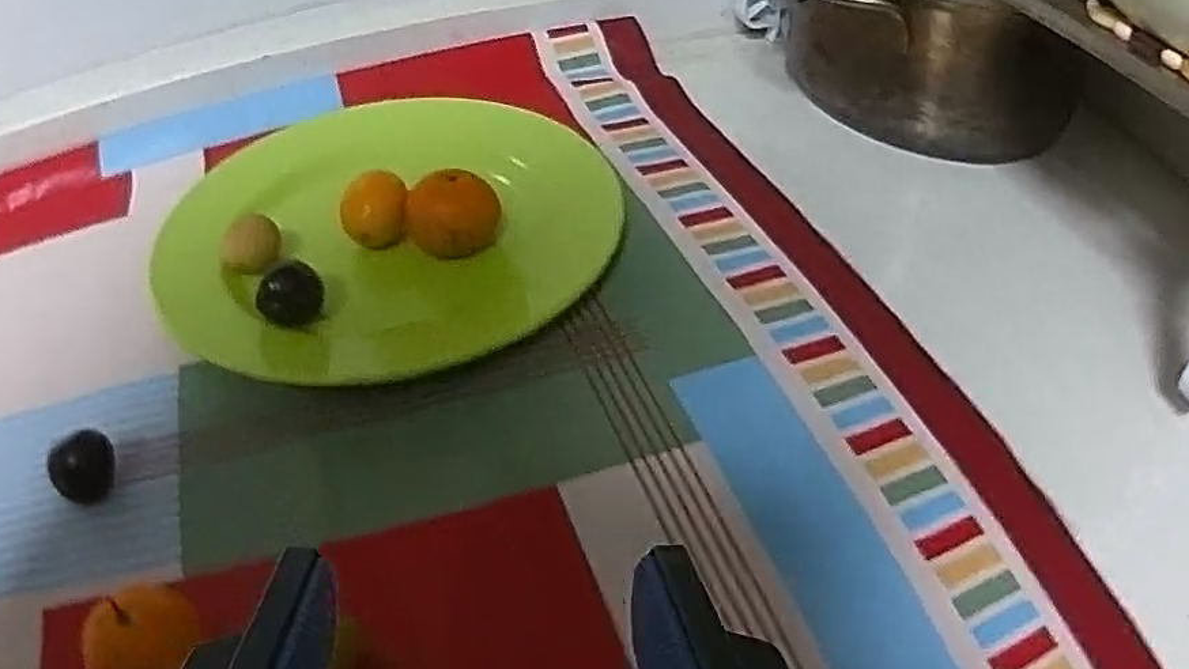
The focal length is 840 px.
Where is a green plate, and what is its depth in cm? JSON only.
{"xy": [406, 312], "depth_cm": 34.9}
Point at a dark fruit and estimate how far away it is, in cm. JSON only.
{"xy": [293, 294], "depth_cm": 33.3}
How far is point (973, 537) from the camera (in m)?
0.245
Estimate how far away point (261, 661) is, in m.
0.092
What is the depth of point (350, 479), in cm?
29.2
